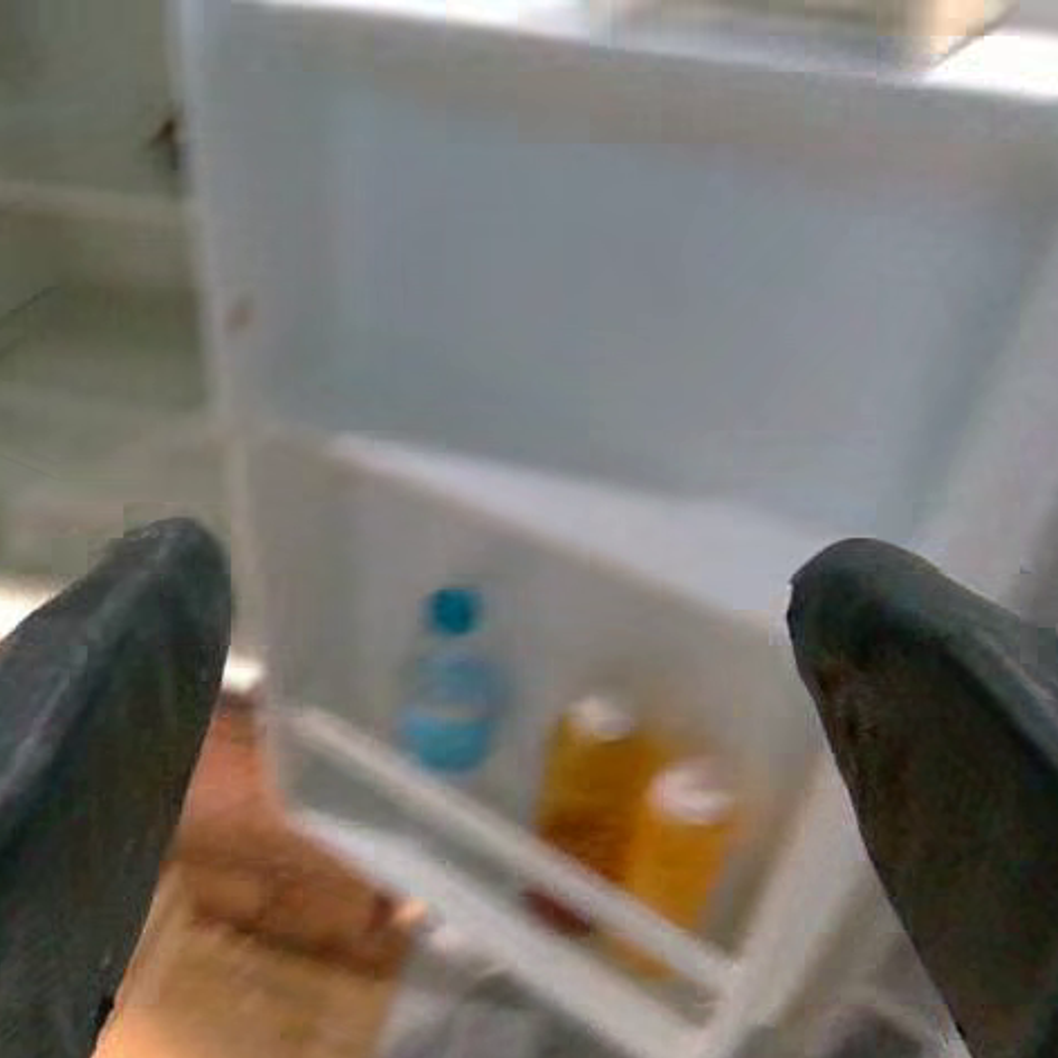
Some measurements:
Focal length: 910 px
The orange juice bottle @ <604, 760> is roughly 5.7 centimetres across.
Measured from the camera, the orange juice bottle @ <604, 760> is 49.2 centimetres away.
